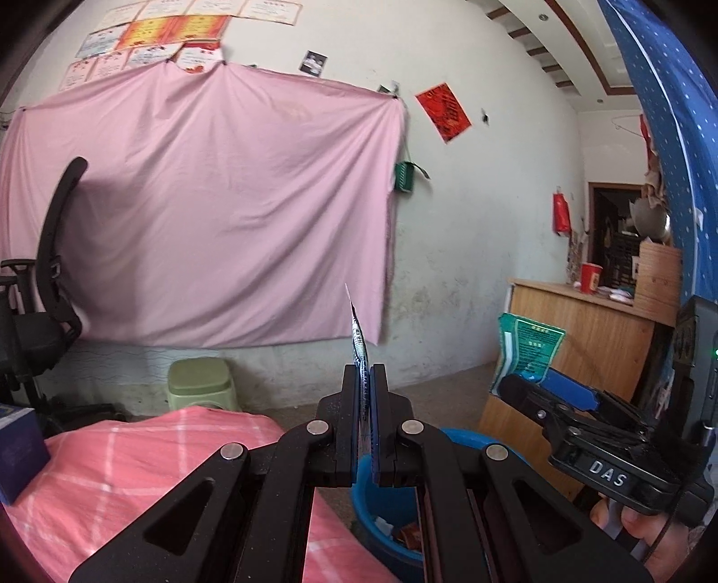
**Tell me if the spot at 318,203 is beyond 71 cm from the camera.**
yes

**How much distance lies between the spot at 369,489 and the spot at 327,380, point to point? Use cm.**
90.0 cm

**The spot at 544,210 to the spot at 189,240, how far? Use cm.**
236.4 cm

**Am I right that the spot at 253,356 is closer to the camera than the spot at 189,240, or not?**
no

**Give an estimate of the distance between the spot at 318,203 and the spot at 339,339. Use cm.**
56.7 cm

**camera to the spot at 327,380 distance pls
Use cm.**
119.4 cm

